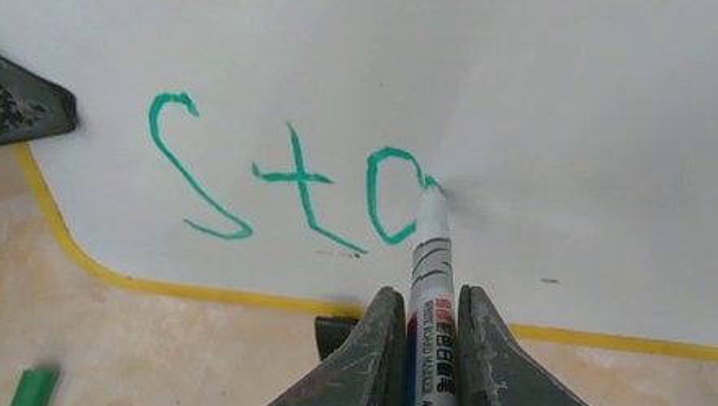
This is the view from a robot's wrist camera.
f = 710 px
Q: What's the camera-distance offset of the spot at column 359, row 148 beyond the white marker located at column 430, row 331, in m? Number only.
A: 0.077
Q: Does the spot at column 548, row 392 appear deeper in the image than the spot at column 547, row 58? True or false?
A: false
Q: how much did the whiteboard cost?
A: i can't tell what the whiteboard cost from this photo.
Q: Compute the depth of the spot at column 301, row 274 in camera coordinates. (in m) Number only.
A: 0.247
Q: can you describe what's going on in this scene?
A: a gripper with dark fingers is holding a white marker against a whiteboard with a yellow edge. green handwriting on the board reads something like "sto" or "sta", with the last letter seemingly still being written. the board is on a beige surface, with a green object at the bottom left and a dark object poking in from the left edge.
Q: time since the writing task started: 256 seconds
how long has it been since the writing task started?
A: it's been 256 seconds since the writing task started.
